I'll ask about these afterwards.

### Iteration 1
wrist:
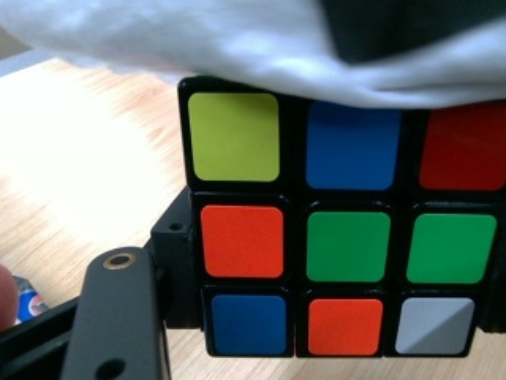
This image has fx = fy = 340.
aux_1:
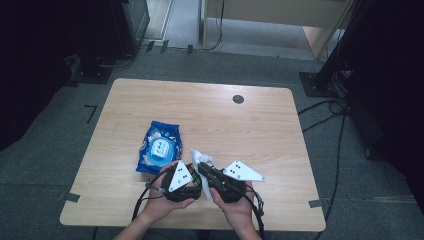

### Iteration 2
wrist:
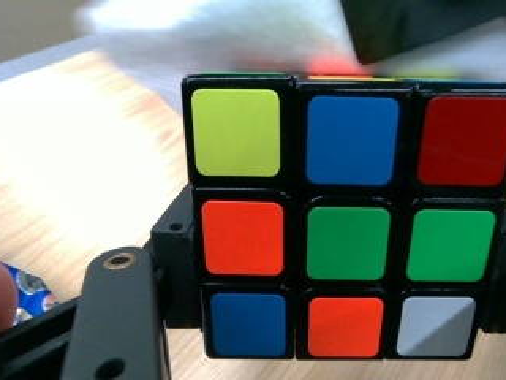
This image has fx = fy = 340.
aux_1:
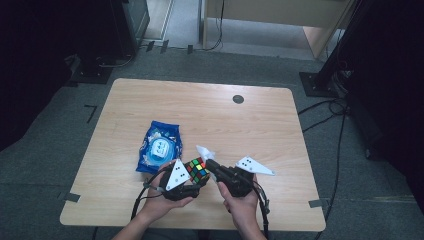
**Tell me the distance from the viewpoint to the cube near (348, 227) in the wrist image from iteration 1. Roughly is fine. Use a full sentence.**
Along the camera's viewing axis, the cube near (348, 227) in the wrist image from iteration 1 is 7 centimeters out.

